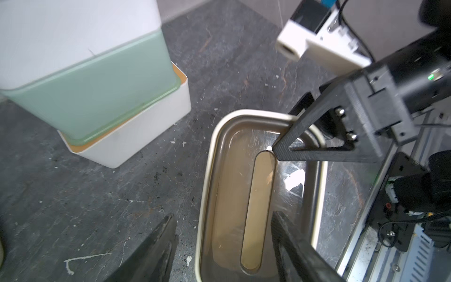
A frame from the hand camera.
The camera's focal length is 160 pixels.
> Along the direction of approach, how far does the lid located at [232, 183] lie ahead of the tips? Roughly is fine.
7 centimeters
